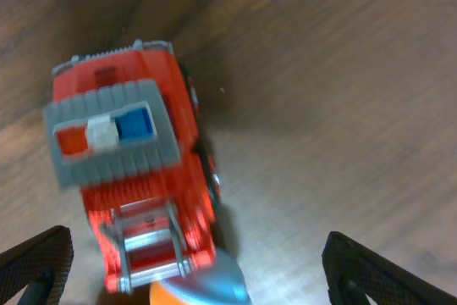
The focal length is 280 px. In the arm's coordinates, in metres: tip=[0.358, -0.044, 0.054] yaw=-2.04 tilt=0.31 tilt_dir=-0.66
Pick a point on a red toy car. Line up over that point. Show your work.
Red toy car: pixel (129, 153)
Going straight down, the gripper lands at: (191, 238)
Gap right in the picture ~ -0.021 m
Gap up in the picture ~ 0.034 m
Picture right, in the arm's axes = (cos(yaw), sin(yaw)) = (cos(-2.04), sin(-2.04)) = (-0.452, -0.892)
Picture up, in the arm's axes = (-sin(yaw), cos(yaw)) = (0.892, -0.452)
Move = gap right * picture right + gap up * picture up = -0.021 * (-0.452, -0.892) + 0.034 * (0.892, -0.452) = (0.040, 0.003) m
Goal = tip + move = (0.358, -0.044) + (0.040, 0.003) = (0.398, -0.041) m
Distance to move = sqrt(0.040**2 + 0.003**2) = 0.040 m
Lined up to begin with (within 0.02 m)? 0.040 >= 0.02, so no
